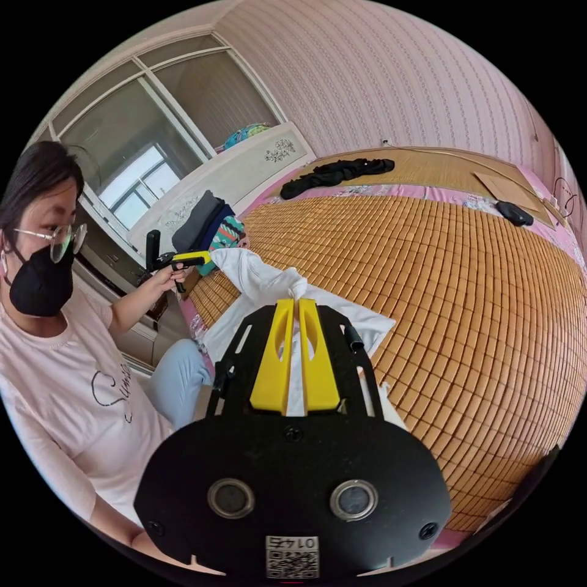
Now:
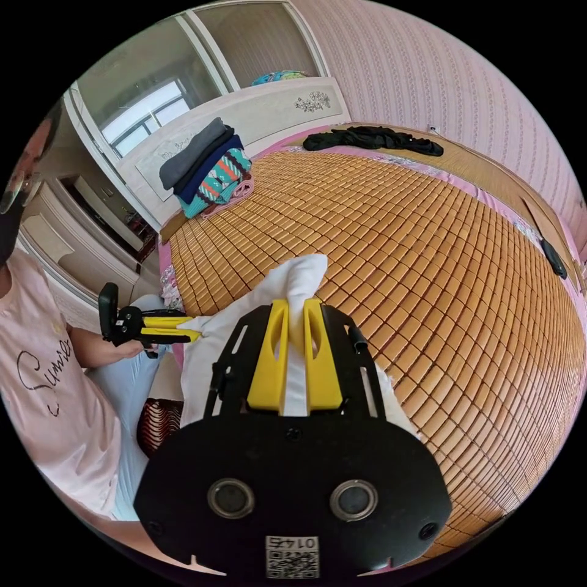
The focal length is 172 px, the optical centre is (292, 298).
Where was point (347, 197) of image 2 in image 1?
[319, 237]
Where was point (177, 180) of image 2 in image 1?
[188, 247]
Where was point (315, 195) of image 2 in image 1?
[297, 241]
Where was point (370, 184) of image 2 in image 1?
[335, 220]
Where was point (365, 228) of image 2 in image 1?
[335, 258]
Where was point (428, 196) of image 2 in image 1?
[380, 215]
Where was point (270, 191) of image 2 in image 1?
[263, 244]
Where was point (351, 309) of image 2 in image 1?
hidden
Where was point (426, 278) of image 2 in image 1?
[380, 280]
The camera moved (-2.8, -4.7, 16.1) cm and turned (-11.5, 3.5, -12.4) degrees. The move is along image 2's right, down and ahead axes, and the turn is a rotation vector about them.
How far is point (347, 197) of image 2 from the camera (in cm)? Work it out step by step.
Match in image 1: (319, 237)
Lens distortion: too large to triangulate
Depth ≈ 44.0 cm
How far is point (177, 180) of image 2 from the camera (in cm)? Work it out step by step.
Match in image 1: (188, 247)
Lens distortion: too large to triangulate
Depth ≈ 51.5 cm
